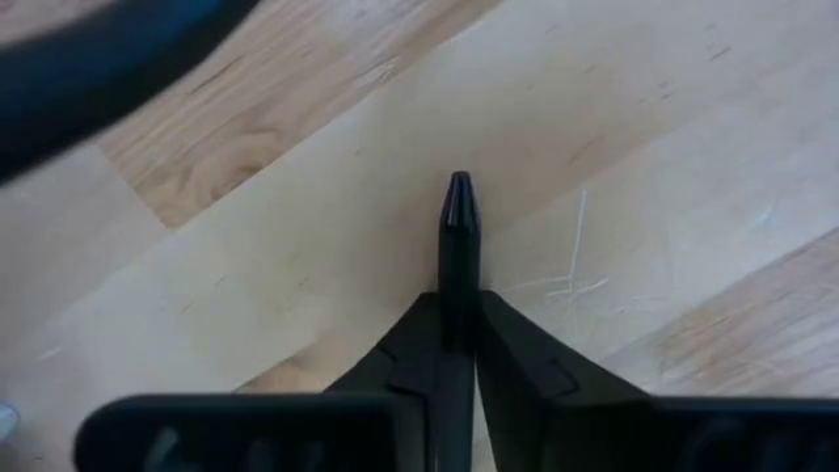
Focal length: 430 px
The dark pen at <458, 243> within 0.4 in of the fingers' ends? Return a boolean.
False
